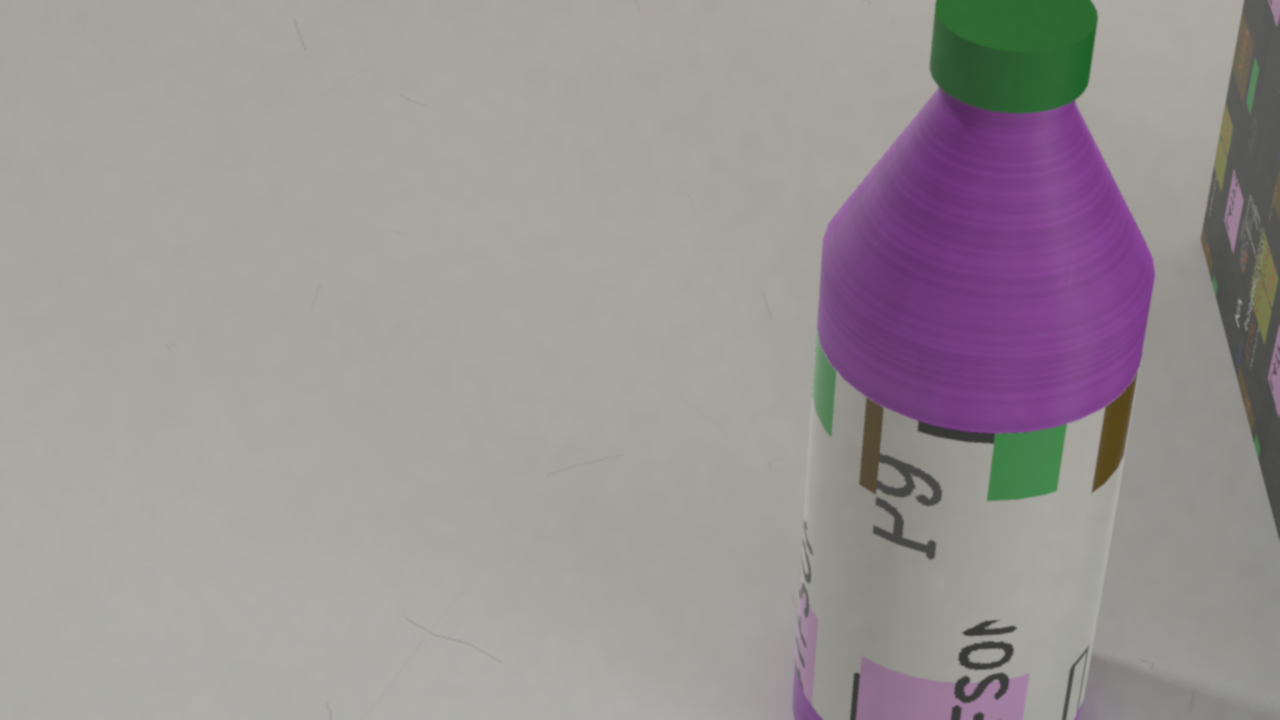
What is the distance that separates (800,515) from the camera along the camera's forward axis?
0.614m

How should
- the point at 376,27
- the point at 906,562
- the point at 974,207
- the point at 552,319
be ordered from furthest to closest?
the point at 376,27
the point at 552,319
the point at 906,562
the point at 974,207

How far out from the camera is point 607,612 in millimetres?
585

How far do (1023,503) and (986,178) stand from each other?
0.069 meters

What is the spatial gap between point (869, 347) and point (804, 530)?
0.228ft

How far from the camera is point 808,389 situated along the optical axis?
65.4 cm

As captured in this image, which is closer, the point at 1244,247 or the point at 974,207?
the point at 974,207

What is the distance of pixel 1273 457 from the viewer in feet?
2.016

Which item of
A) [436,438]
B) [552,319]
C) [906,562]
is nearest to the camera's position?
[906,562]

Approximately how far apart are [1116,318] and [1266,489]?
0.584 feet

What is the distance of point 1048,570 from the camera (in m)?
0.494

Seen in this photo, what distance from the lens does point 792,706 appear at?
560 mm

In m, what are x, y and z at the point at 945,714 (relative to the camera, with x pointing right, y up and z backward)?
(0.065, -0.075, -0.515)

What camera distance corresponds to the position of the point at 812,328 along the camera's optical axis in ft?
2.218

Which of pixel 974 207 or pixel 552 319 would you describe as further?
pixel 552 319

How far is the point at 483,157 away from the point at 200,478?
165mm

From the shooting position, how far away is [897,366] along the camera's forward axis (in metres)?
0.466

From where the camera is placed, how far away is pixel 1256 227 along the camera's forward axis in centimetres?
64.0

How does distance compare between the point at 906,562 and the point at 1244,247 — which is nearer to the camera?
the point at 906,562

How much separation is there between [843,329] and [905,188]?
0.104ft

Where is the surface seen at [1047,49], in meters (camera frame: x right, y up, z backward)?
(0.074, 0.056, -0.437)

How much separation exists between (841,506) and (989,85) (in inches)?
3.96

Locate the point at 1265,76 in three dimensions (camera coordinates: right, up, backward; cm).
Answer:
(16.4, 7.4, -63.4)
